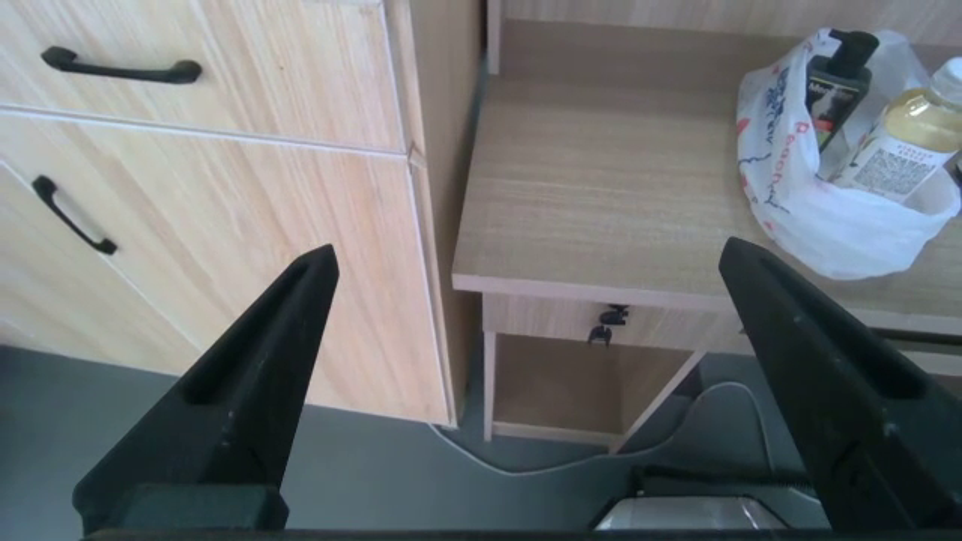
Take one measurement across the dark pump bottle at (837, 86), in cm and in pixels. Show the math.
Real size ≈ 6.4 cm
Edge pixels: (808, 66), (858, 101)
Size in the image = √((858 − 808)² + (101 − 66)²) = 61 px
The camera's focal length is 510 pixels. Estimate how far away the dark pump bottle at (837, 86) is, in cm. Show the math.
Distance = focal length × real size ÷ size in the image = 510 × 6.4 ÷ 61 = 53.5 cm
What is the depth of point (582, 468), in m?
1.094
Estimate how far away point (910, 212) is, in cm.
42.2
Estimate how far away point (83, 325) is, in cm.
90.7
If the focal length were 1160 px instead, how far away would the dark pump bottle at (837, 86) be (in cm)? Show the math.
Distance = focal length × real size ÷ size in the image = 1160 × 6.4 ÷ 61 = 121.7 cm
